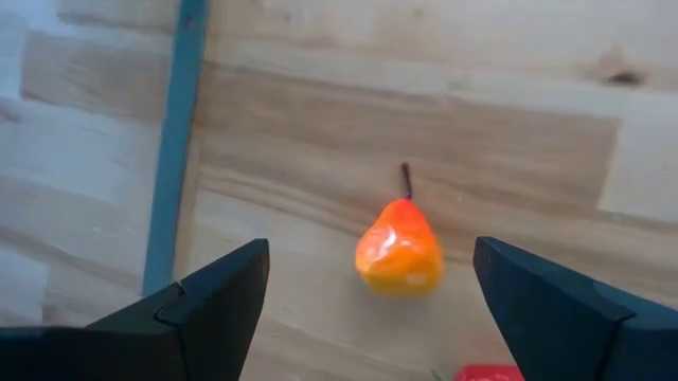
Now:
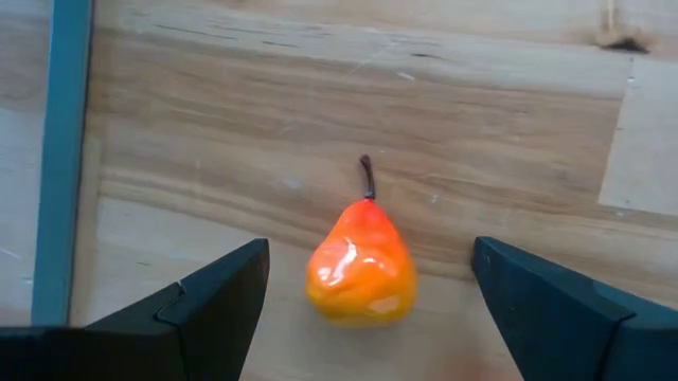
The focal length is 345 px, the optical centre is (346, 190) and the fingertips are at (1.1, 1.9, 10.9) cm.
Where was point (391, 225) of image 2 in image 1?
[423, 219]
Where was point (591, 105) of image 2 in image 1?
[594, 128]
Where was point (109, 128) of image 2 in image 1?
[207, 138]
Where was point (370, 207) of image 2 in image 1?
[407, 204]
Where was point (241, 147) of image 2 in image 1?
[307, 155]
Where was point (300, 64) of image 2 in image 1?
[356, 91]
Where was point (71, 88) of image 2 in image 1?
[182, 108]
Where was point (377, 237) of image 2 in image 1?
[411, 227]
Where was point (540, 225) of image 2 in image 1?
[547, 224]
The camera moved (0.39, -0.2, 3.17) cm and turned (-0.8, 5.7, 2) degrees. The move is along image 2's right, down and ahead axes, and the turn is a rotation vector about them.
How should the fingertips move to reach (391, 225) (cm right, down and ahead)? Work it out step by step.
In image 1: (423, 219)
Lens distortion: small
With the camera's turn undone = (423, 219) rotated by (0.8, -5.7, -2) degrees = (388, 212)
Shift in y = 212 - 225 = -13 px
Pixels from centre = 212 - 190 = 22 px
Depth = (focal length × move down - pixels from centre × move ahead) / shift = (345 × (-0.2) - 22 × 3.17) / (-13) = (-69 - 69.74) / (-13) = -138.74 / (-13) = 10.7 cm
Right of the camera = (x - centre x) × depth / focal length = (391 - 346) × 10.7 / 345 = 1.4 cm
Down from the camera = (y - centre y) × depth / focal length = (225 - 190) × 10.7 / 345 = 1.1 cm
Offset = (right, down, depth) - fingertips = (1.4, 1.1, 10.7) - (1.1, 1.9, 10.9) = (0.3, -0.8, -0.2) cm
Between the fingers? yes
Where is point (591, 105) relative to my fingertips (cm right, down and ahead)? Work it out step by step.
In image 1: (594, 128)
Lens distortion: small
With the camera's turn undone = (594, 128) rotated by (0.8, -5.7, -2) degrees = (544, 119)
Shift in x = 544 - 591 = -47 px
Pixels from centre = 544 - 346 = 198 px
Depth = (focal length × move right - pixels from centre × move ahead) / shift = (345 × 0.39 - 198 × 3.17) / (-47) = (134.55 - 627.66) / (-47) = -493.11 / (-47) = 10.5 cm
Right of the camera = (x - centre x) × depth / focal length = (591 - 346) × 10.5 / 345 = 7.5 cm
Down from the camera = (y - centre y) × depth / focal length = (105 - 190) × 10.5 / 345 = -2.6 cm
Offset = (right, down, depth) - fingertips = (7.5, -2.6, 10.5) - (1.1, 1.9, 10.9) = (6.4, -4.5, -0.4) cm
Between the fingers? no
